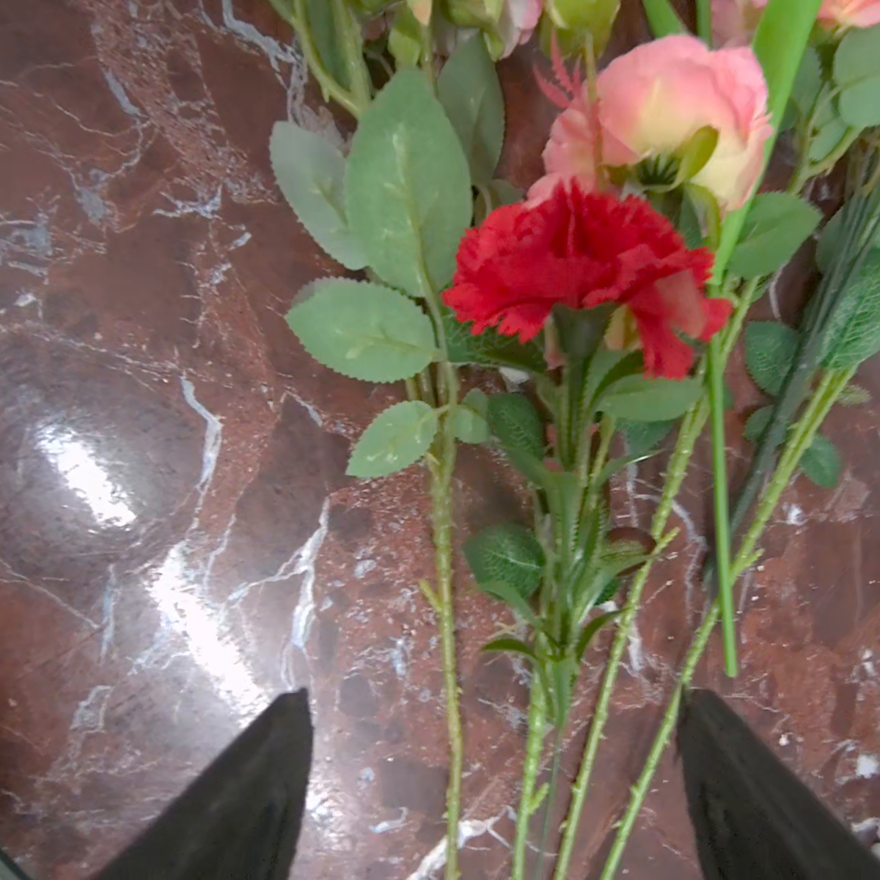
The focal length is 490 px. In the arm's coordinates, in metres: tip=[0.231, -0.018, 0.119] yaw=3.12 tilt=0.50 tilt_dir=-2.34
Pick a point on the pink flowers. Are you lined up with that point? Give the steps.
Pink flowers: at (686, 114)
Where the gripper would land: (398, 540)
Error right in the image ≈ 0.081 m
Error up in the image ≈ 0.137 m
Image right, in the arm's axes = (cos(yaw), sin(yaw)) = (cos(3.12), sin(3.12)) = (-1.000, 0.022)
Image up, in the arm's axes = (-sin(yaw), cos(yaw)) = (-0.022, -1.000)
Move = error right * image right + error up * image up = 0.081 * (-1.000, 0.022) + 0.137 * (-0.022, -1.000) = (-0.084, -0.135) m
Goal = tip + move = (0.231, -0.018) + (-0.084, -0.135) = (0.147, -0.153) m
Distance to move = sqrt((-0.084)^2 + (-0.135)^2) = 0.159 m
Lined up (within 0.02 m)? 0.159 >= 0.02, so no
